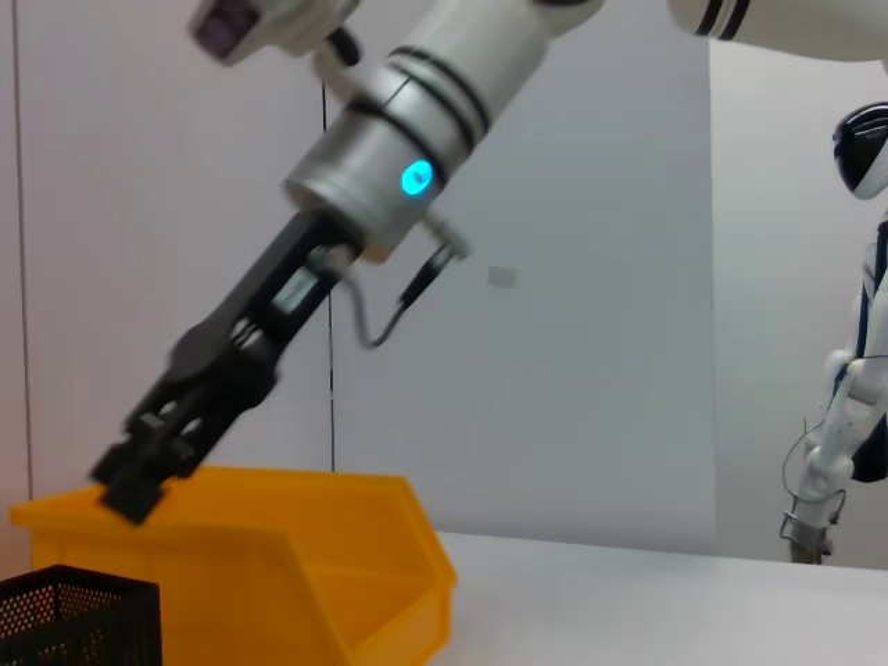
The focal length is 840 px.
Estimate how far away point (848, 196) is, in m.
2.152
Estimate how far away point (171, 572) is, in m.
0.436
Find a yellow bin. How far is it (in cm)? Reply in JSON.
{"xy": [279, 568], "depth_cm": 40.9}
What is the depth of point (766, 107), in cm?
222.1
